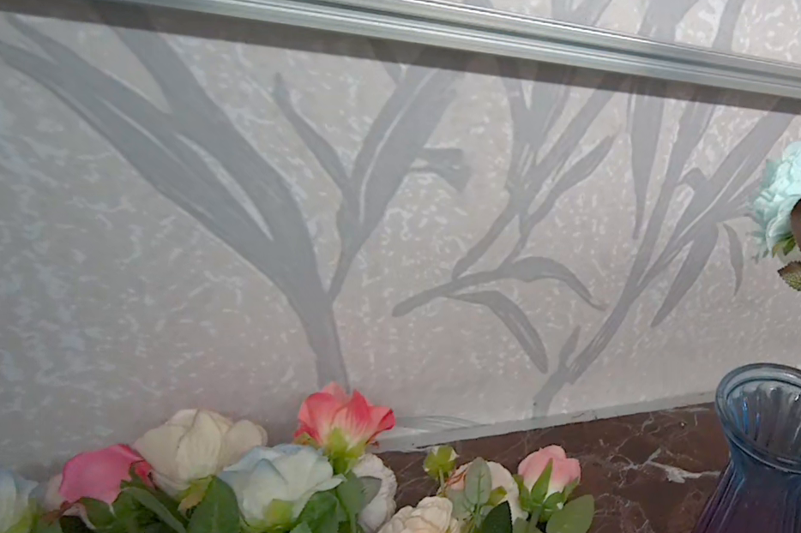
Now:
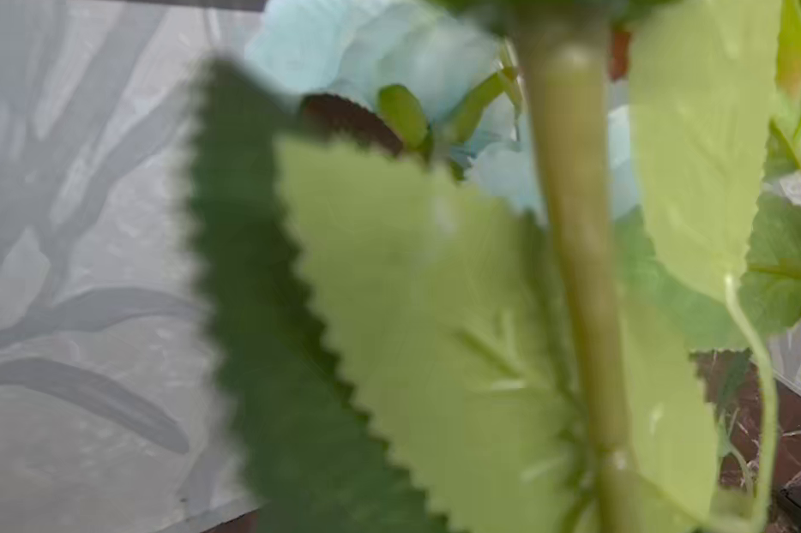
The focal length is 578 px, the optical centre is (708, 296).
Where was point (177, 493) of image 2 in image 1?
[533, 398]
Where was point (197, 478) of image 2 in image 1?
[546, 392]
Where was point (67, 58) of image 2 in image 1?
[561, 120]
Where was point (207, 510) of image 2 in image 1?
[544, 415]
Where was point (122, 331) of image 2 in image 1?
[537, 284]
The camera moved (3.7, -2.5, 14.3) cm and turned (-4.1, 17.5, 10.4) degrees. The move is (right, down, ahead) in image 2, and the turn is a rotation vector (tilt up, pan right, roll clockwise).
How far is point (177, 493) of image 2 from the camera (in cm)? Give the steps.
In image 1: (533, 398)
Lens distortion: small, but non-square pixels can throw off triangulation
Depth ~ 45.7 cm
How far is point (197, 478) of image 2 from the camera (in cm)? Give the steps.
In image 1: (546, 392)
Lens distortion: small, but non-square pixels can throw off triangulation
Depth ~ 46.4 cm
